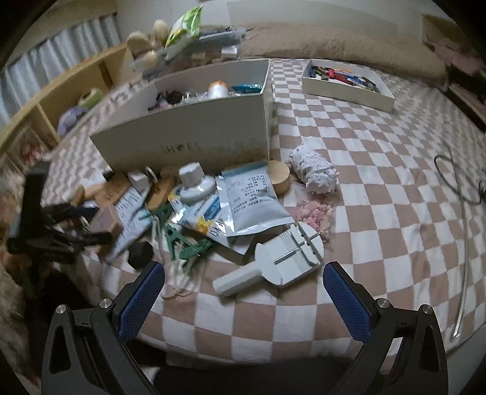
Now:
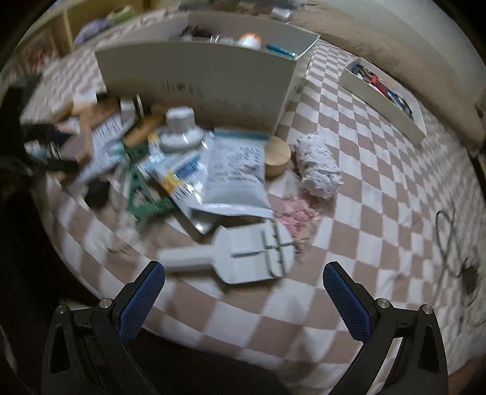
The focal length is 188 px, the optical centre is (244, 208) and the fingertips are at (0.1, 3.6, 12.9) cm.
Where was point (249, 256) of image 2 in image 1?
[288, 258]
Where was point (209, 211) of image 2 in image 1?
[243, 234]
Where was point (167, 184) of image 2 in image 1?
[200, 227]
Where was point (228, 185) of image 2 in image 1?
[250, 209]
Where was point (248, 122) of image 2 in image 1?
[246, 157]
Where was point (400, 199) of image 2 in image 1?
[395, 165]
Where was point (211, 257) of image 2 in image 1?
[257, 269]
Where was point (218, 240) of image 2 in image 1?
[258, 255]
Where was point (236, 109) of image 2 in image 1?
[232, 150]
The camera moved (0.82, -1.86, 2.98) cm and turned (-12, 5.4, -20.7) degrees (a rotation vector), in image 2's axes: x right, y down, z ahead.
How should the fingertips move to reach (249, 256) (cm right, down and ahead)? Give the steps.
Match in image 1: (288, 258)
Lens distortion: small
Corrected for the turn = (288, 258) rotated by (12, -5.4, 20.7) degrees = (256, 226)
Shift in y = 226 − 256 = -30 px
Pixels from centre = 226 − 208 = 18 px
Depth = (focal length × move down − pixels from centre × move ahead) ÷ shift = (188 × (-1.86) − 18 × 2.98) ÷ (-30) = (-349.68 − 53.64) ÷ (-30) = -403.32 ÷ (-30) = 13.4 cm
Right of the camera = (x − centre x) × depth ÷ focal length = (249 − 244) × 13.4 ÷ 188 = 0.4 cm
Down from the camera = (y − centre y) × depth ÷ focal length = (256 − 208) × 13.4 ÷ 188 = 3.4 cm
From the fingertips = (right, down, depth) − fingertips = (0.4, 3.4, 13.4) − (0.1, 3.6, 12.9) = (0.3, -0.2, 0.5) cm
Between the fingers? maybe
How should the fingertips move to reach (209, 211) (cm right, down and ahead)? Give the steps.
Match in image 1: (243, 234)
Lens distortion: small
Corrected for the turn = (243, 234) rotated by (12, -5.4, 20.7) degrees = (224, 190)
Shift in y = 190 − 211 = -21 px
Pixels from centre = 190 − 208 = -18 px
Depth = (focal length × move down − pixels from centre × move ahead) ÷ shift = (188 × (-1.86) − (-18) × 2.98) ÷ (-21) = (-349.68 − (-53.64)) ÷ (-21) = -296.04 ÷ (-21) = 14.1 cm
Right of the camera = (x − centre x) × depth ÷ focal length = (209 − 244) × 14.1 ÷ 188 = -2.6 cm
Down from the camera = (y − centre y) × depth ÷ focal length = (211 − 208) × 14.1 ÷ 188 = 0.2 cm
From the fingertips = (right, down, depth) − fingertips = (-2.6, 0.2, 14.1) − (0.1, 3.6, 12.9) = (-2.7, -3.4, 1.2) cm
Between the fingers? no
